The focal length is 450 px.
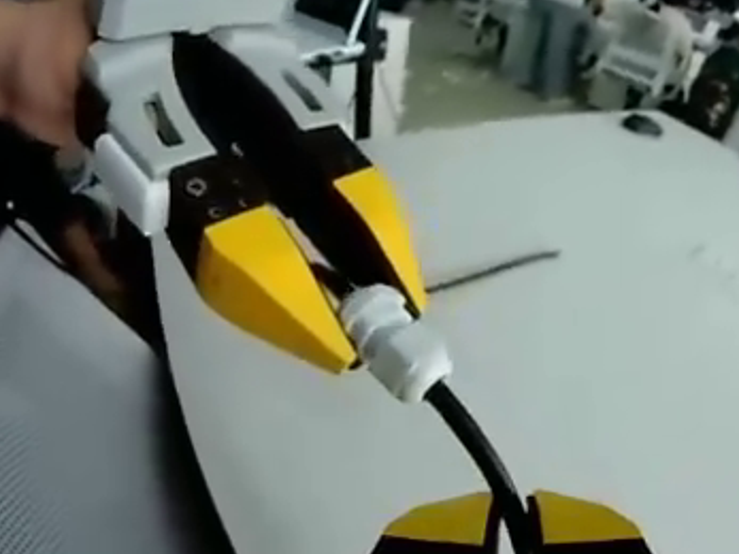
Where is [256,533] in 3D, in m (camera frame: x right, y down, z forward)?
(-0.081, 0.156, 0.245)

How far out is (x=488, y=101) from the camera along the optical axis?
10.275 ft

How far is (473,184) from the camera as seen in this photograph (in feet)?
1.905

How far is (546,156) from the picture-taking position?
2.181 ft

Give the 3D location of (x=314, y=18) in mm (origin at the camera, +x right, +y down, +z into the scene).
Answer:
(-122, -437, 685)

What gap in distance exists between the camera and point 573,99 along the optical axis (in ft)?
10.428

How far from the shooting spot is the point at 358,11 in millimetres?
548

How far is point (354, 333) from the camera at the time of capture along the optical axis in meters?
0.117

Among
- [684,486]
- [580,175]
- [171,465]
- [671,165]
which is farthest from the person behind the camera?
[671,165]

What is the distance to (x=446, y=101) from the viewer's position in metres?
3.092

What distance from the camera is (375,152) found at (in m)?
0.651

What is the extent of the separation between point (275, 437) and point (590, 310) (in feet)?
0.995

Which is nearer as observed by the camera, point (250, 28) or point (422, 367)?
point (422, 367)

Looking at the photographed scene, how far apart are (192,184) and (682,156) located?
938 millimetres

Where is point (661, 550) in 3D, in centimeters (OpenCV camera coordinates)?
(17.4, 18.3, 20.6)

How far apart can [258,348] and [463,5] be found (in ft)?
16.901

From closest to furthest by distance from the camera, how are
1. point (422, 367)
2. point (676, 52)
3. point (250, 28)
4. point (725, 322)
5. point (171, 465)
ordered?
point (422, 367)
point (250, 28)
point (171, 465)
point (725, 322)
point (676, 52)

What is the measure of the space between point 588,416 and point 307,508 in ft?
0.703

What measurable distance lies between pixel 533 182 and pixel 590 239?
0.481 feet

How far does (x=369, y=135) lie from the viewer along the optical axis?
82.5 cm

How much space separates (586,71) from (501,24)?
133.7 centimetres

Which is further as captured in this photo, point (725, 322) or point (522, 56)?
point (522, 56)
